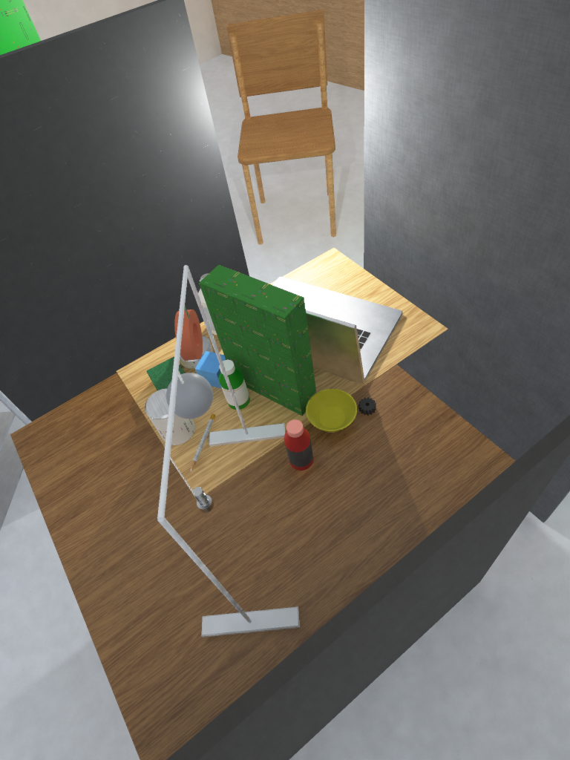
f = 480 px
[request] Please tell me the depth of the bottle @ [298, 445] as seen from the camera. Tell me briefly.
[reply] About 87.1 centimetres from the camera.
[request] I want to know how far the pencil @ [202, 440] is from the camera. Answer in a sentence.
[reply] I'd say 100.3 centimetres.
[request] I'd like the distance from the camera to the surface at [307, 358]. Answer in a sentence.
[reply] It's 92.3 centimetres away.
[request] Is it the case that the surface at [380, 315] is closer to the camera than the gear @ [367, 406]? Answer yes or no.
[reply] no
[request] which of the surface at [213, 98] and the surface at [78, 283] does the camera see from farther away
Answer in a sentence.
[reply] I'd go with the surface at [213, 98].
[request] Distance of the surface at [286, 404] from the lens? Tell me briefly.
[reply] Somewhere near 102.3 centimetres.
